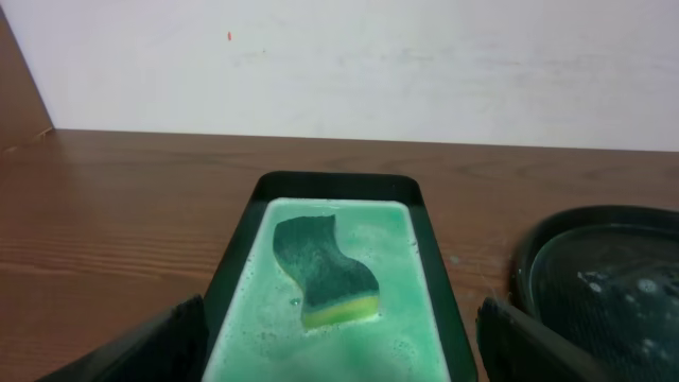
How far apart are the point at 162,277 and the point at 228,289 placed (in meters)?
0.070

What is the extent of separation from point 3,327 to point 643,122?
863 millimetres

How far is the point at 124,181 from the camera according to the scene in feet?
1.546

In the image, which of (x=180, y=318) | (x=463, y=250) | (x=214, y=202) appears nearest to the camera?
(x=180, y=318)

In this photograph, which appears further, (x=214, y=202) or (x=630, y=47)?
(x=630, y=47)

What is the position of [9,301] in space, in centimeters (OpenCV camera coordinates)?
(-28.9, 9.5, 29.6)

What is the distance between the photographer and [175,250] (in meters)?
0.356

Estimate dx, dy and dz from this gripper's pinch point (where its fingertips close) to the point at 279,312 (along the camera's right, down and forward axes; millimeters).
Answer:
(-52, 67, 192)

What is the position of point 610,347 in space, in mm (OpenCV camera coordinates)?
(206, 119, 262)

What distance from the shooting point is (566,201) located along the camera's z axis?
452 millimetres

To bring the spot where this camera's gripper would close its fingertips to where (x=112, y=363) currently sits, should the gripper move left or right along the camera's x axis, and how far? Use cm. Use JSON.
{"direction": "left", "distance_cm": 3.9}

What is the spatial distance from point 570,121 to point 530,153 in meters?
0.085

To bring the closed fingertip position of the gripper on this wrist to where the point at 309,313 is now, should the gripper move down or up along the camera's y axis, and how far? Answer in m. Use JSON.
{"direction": "down", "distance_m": 0.067}

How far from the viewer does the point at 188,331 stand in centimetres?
8.6

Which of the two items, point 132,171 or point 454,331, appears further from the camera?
point 132,171

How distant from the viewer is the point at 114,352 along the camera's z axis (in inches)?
2.43

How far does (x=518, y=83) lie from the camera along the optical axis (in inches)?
21.36

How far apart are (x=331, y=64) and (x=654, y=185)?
0.507 m

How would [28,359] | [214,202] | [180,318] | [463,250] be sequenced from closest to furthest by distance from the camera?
[180,318] < [28,359] < [463,250] < [214,202]

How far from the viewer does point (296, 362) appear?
0.819 feet

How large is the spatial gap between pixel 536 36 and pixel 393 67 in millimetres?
215

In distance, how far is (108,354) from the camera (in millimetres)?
61

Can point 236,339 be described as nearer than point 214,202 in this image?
Yes

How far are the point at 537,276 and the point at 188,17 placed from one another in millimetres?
563

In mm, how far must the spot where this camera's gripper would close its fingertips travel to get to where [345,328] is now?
196

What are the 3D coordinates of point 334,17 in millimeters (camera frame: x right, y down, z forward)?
(-12, -254, 499)

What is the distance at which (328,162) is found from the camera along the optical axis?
52.6 centimetres
